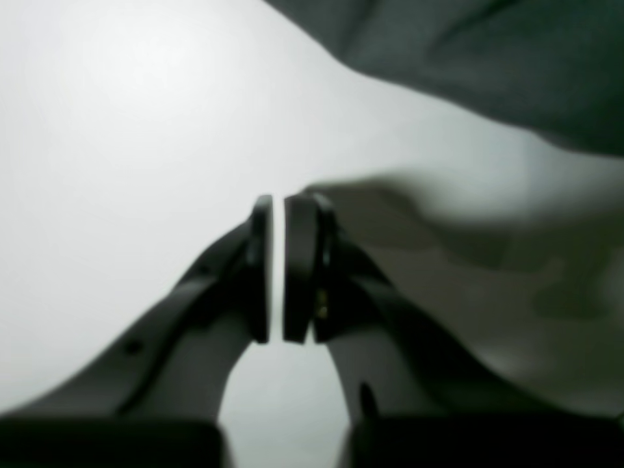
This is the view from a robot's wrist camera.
So how far away from us is the surface at [73, 363] in this picture?
~17.3 cm.
Now find how far the surface at [15, 262] is from the surface at [79, 352].
~5.4 cm.
Find the distance between the surface at [15, 264] and the camera.
~14.6 cm.
